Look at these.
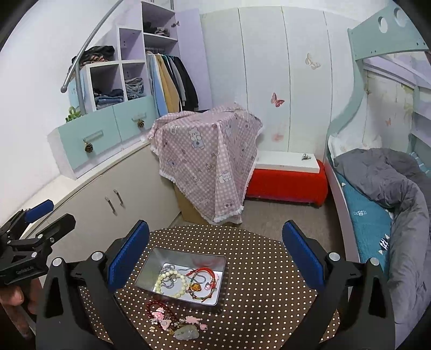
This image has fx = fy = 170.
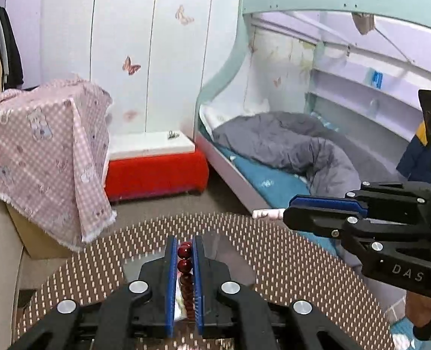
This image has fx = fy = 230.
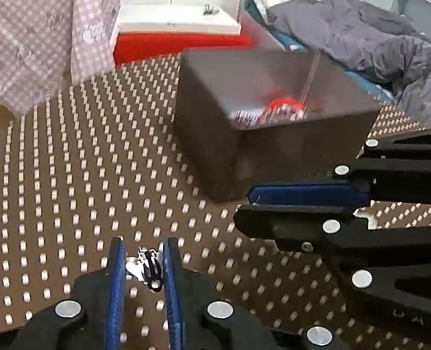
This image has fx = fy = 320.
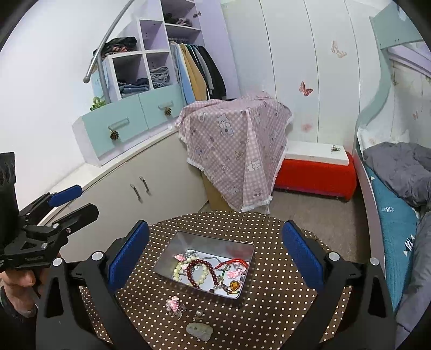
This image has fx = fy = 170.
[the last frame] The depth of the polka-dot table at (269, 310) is 18.4 cm.
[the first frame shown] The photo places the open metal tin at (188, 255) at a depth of 27.6 cm.
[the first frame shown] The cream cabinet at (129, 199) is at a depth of 88.3 cm.
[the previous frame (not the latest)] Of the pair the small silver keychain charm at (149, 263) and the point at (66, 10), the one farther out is the point at (66, 10).
